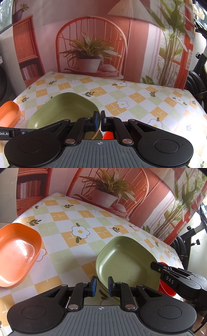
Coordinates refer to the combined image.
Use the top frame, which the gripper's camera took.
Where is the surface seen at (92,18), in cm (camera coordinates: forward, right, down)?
(38.7, -3.2, -36.2)

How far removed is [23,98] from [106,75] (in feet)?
1.589

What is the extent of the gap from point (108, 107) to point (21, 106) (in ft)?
1.153

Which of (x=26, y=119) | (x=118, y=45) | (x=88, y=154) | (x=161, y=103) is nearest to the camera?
(x=88, y=154)

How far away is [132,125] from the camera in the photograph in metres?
0.078

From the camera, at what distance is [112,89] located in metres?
0.414

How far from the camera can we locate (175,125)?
0.235 metres

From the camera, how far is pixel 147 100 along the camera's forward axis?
350 mm

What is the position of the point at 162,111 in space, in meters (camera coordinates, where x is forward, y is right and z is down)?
(0.295, 0.234, 0.079)

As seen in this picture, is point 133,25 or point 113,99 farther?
point 133,25

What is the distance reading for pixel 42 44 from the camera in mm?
470

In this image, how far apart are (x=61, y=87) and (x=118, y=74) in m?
0.348

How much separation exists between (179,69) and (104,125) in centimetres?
68.8

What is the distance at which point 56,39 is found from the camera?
1.510ft

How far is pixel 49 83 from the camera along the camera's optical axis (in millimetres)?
446

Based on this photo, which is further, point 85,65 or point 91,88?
point 85,65

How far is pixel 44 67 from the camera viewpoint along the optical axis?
1.919ft
